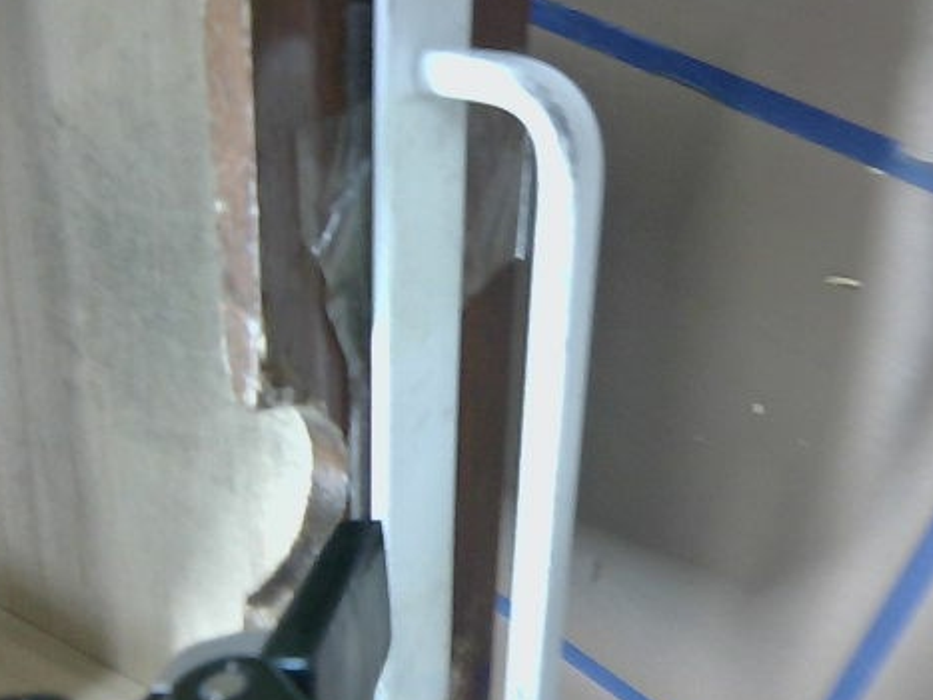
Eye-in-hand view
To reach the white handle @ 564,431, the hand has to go left.
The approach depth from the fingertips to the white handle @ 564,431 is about 10 millimeters.
